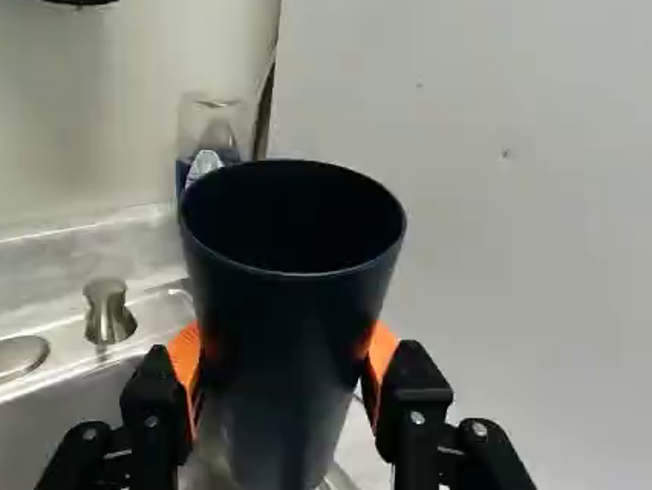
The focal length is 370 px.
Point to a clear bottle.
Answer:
[213,137]

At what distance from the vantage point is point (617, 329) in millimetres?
235

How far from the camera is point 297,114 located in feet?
1.355

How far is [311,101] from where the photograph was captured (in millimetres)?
392

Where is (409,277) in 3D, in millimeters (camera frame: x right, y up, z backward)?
(73, -30, -338)

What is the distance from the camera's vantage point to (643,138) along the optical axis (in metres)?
0.212

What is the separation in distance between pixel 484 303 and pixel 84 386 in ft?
1.237

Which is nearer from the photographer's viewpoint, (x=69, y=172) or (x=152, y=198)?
(x=69, y=172)

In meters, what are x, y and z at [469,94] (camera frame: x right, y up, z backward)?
(0.098, 0.105, -0.273)

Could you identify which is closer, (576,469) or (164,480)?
(164,480)

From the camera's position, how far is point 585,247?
0.784 ft

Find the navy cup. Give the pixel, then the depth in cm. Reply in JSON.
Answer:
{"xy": [282, 340], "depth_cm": 11.7}

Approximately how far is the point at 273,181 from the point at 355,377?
0.305 feet

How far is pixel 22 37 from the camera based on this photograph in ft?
1.008

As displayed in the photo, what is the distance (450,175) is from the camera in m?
0.293

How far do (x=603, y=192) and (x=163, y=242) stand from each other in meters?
0.447

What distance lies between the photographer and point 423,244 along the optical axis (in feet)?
1.055

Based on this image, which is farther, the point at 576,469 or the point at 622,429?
the point at 576,469

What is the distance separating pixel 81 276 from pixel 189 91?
0.260 meters

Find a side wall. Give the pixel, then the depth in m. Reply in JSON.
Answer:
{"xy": [541, 186], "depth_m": 0.250}
